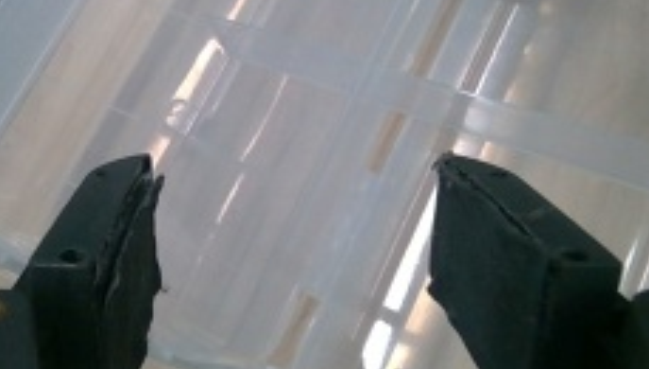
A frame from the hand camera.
In terms of depth, which comes first from the camera: the surface at (239, 316) or the surface at (123, 123)?
Answer:
The surface at (239, 316).
Estimate how far from the lens the surface at (525, 310) is.
Answer:
81 mm.
Depth of the surface at (454, 123) from the viewer?
Answer:
343 mm.
